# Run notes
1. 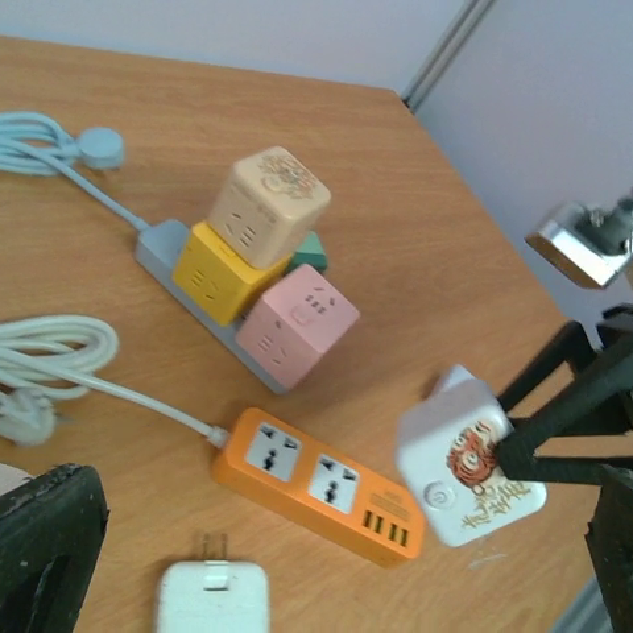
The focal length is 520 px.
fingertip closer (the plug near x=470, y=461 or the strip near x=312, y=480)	the plug
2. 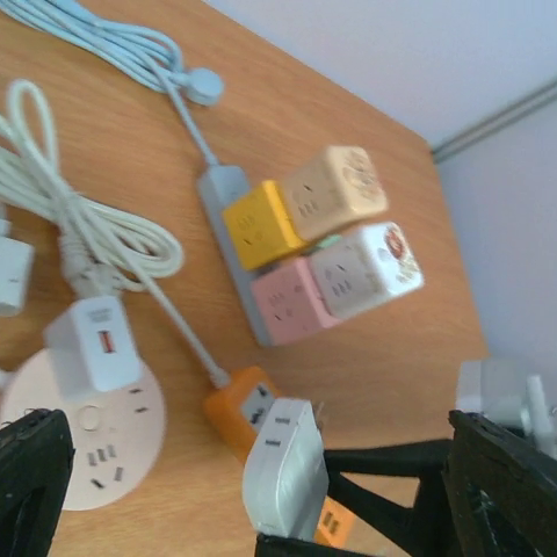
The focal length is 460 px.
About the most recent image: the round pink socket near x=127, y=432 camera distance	0.283m
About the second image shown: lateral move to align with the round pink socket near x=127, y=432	0.082m to the left
